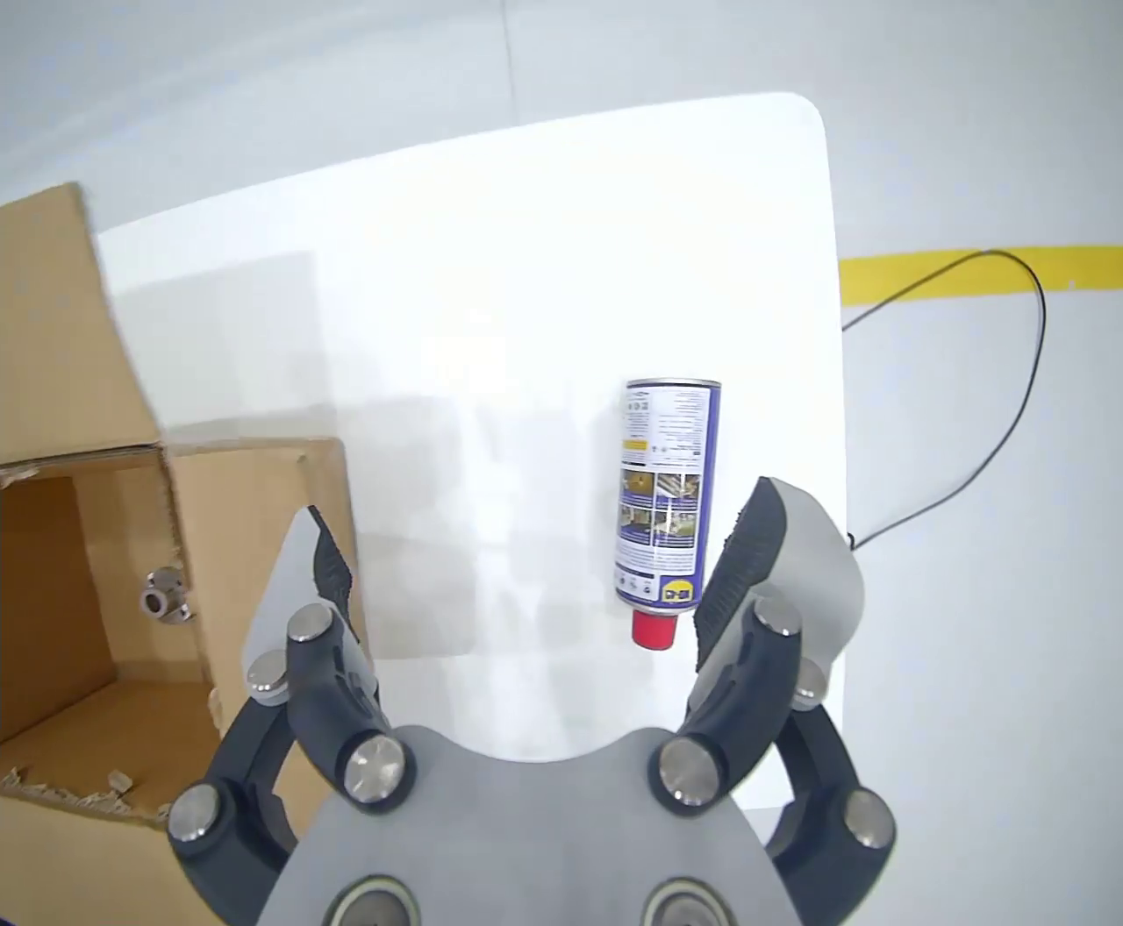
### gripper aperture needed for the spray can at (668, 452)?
approx. 0.060 metres

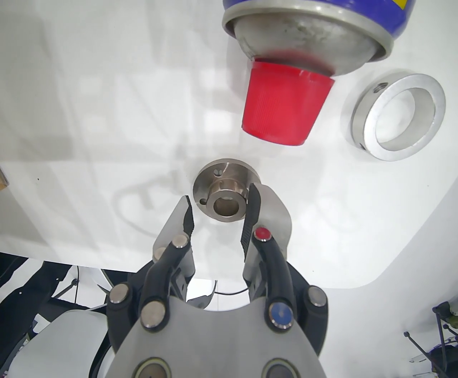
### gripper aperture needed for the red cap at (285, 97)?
approx. 0.032 metres

